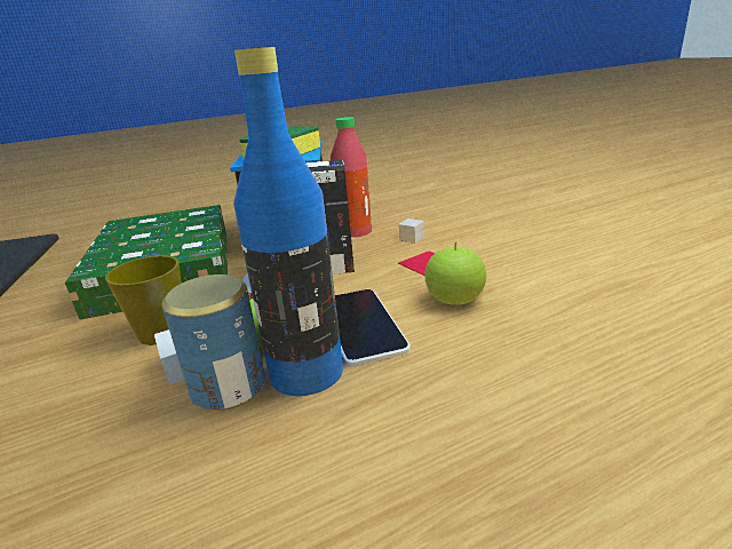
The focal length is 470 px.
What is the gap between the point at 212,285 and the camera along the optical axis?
1.412ft

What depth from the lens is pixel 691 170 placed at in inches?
40.47

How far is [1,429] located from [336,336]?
12.77 inches

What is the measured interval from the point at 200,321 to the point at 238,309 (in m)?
0.033

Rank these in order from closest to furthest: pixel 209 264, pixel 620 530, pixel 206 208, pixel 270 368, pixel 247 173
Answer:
pixel 620 530, pixel 247 173, pixel 270 368, pixel 209 264, pixel 206 208

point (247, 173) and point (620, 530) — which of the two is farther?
point (247, 173)

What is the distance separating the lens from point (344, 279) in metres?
0.671

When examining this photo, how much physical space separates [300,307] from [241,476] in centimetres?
14.2

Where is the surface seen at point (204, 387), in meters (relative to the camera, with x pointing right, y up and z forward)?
(-0.146, -0.102, 0.424)

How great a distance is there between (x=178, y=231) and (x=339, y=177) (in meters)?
0.290

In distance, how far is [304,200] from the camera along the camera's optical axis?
0.378m

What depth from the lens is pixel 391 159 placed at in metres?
1.358

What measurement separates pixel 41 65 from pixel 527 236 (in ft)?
8.533

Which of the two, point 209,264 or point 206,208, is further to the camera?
point 206,208

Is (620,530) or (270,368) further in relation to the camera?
(270,368)

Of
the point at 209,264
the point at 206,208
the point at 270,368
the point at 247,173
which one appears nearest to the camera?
the point at 247,173

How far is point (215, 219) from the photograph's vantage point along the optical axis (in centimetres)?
78.7

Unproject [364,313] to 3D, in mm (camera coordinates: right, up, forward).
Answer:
(-2, -47, 564)

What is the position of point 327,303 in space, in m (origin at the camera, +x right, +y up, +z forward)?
(-0.035, -0.027, 0.428)

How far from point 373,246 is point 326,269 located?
0.362 metres

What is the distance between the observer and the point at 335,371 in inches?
18.11

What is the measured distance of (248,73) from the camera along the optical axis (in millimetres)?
348

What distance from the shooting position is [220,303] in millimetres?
398
